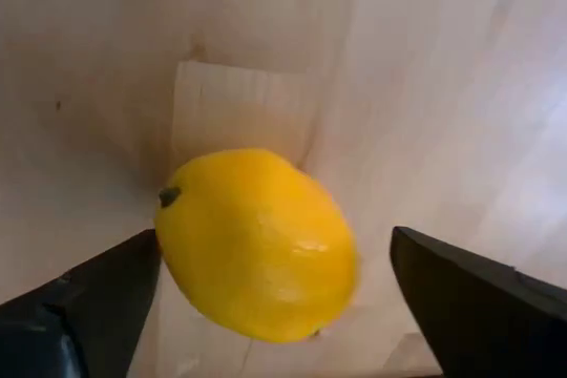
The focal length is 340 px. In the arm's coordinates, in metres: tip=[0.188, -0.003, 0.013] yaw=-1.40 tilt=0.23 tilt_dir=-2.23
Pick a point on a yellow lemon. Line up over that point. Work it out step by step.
Yellow lemon: at (255, 244)
Where the gripper would land: (271, 248)
Offset right in the picture ≈ -0.009 m
Offset up in the picture ≈ 0.018 m
Picture right, in the arm's axes = (cos(yaw), sin(yaw)) = (cos(-1.40), sin(-1.40)) = (0.170, -0.985)
Picture up, in the arm's axes = (-sin(yaw), cos(yaw)) = (0.985, 0.170)
Move = offset right × picture right + offset up × picture up = -0.009 × (0.170, -0.985) + 0.018 × (0.985, 0.170) = (0.016, 0.012) m
Target = tip + move = (0.188, -0.003) + (0.016, 0.012) = (0.204, 0.009) m
Distance to move = √(0.016² + 0.012²) = 0.02000 m
Lined up before moving (within 0.02 m)? 0.02000 ≥ 0.02, so no
